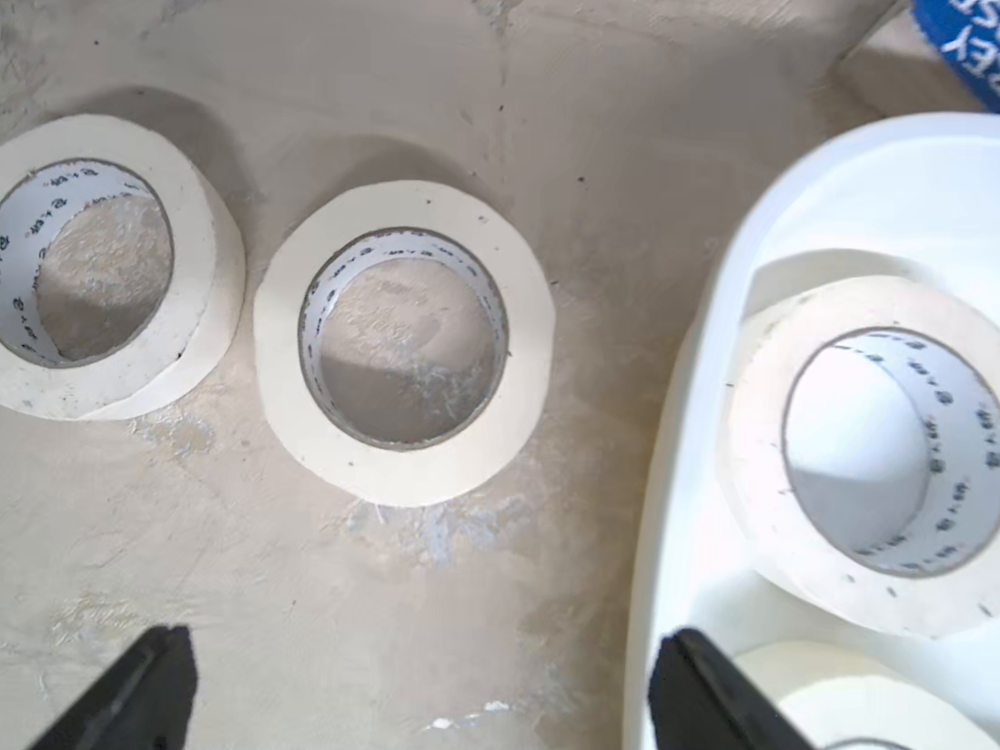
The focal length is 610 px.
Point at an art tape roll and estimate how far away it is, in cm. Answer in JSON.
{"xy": [77, 163], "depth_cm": 24.9}
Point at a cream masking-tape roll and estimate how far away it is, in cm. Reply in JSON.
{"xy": [914, 558], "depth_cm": 21.8}
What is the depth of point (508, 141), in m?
0.280
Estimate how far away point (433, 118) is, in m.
0.283
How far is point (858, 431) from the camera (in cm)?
24.9
